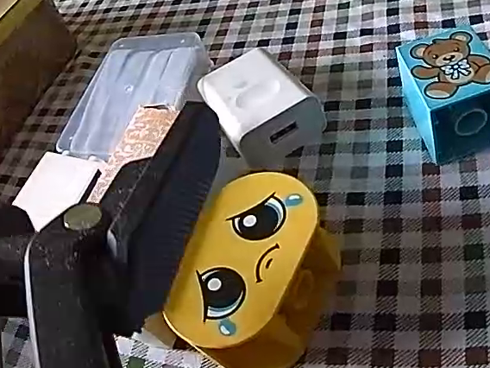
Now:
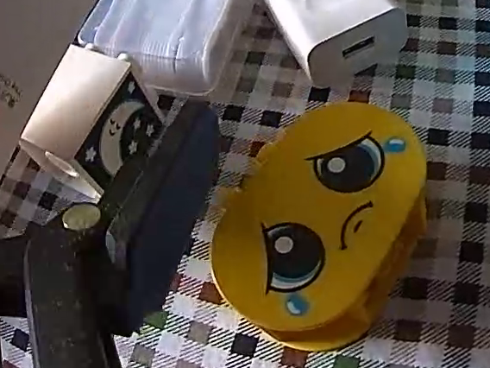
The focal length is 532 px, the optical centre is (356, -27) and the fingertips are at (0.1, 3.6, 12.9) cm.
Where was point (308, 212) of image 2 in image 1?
[231, 257]
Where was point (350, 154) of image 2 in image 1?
[259, 211]
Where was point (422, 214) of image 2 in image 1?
[334, 258]
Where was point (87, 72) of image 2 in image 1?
[63, 172]
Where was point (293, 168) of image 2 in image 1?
[218, 227]
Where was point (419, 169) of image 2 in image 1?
[313, 216]
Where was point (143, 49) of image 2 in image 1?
[109, 151]
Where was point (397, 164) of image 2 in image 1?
[295, 214]
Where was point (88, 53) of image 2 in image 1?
[64, 157]
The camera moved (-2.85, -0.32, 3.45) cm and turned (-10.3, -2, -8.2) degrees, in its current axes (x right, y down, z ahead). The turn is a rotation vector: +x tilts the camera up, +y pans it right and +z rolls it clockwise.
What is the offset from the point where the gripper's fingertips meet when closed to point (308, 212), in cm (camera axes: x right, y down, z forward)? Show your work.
Match in image 1: (231, 257)
Lens distortion: too large to triangulate
Depth by eye ~ 11.3 cm
Right of the camera ~ -1.1 cm
Down from the camera ~ 5.5 cm
From the fingertips = (right, down, depth) - fingertips = (-1.1, 5.5, 11.3) - (0.1, 3.6, 12.9) = (-1.2, 1.9, -1.6) cm
Between the fingers? maybe
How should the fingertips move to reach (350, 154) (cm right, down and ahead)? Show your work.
Match in image 1: (259, 211)
Lens distortion: too large to triangulate
Depth by eye ~ 12.3 cm
Right of the camera ~ -0.1 cm
Down from the camera ~ 4.4 cm
From the fingertips = (right, down, depth) - fingertips = (-0.1, 4.4, 12.3) - (0.1, 3.6, 12.9) = (-0.2, 0.8, -0.6) cm
Between the fingers? yes
